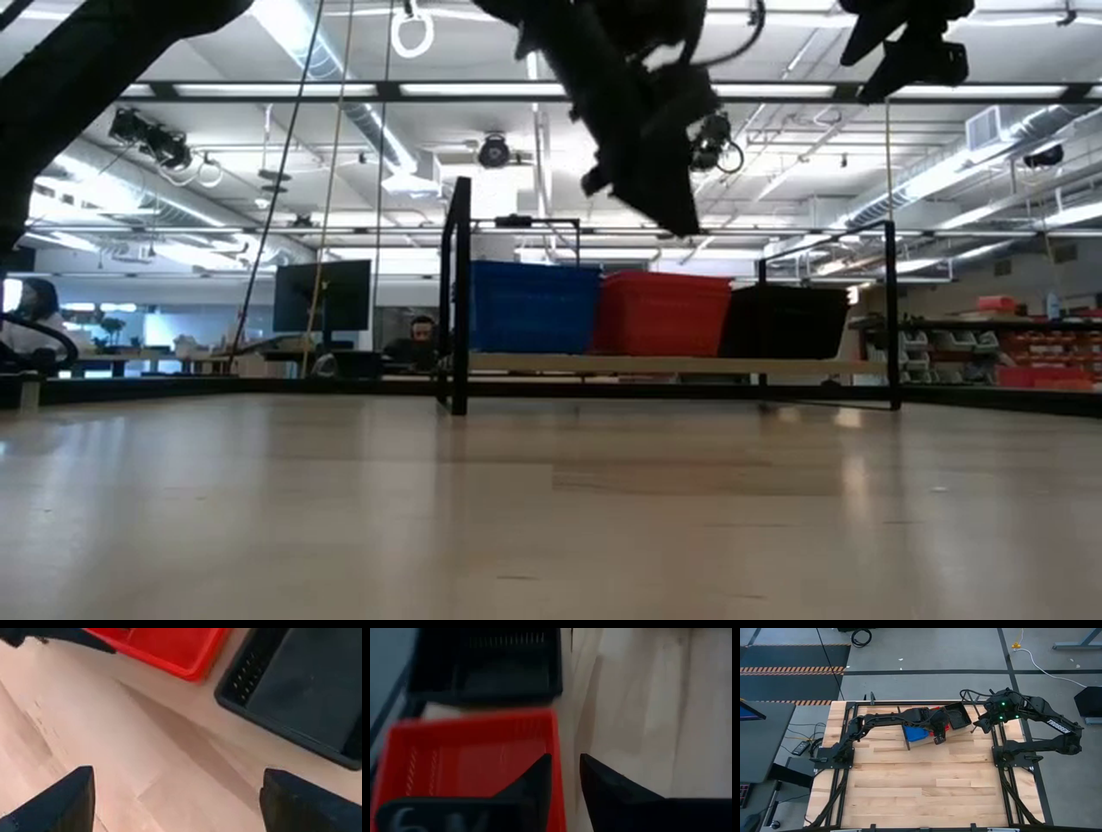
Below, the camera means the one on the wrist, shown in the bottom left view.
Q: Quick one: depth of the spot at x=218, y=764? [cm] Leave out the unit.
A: 40.4
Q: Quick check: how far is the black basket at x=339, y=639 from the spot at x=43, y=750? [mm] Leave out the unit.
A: 334
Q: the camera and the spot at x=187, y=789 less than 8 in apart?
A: no
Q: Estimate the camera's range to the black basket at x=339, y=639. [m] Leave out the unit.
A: 0.339
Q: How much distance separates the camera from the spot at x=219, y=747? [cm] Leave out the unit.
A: 40.8
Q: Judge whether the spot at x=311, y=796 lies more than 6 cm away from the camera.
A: yes
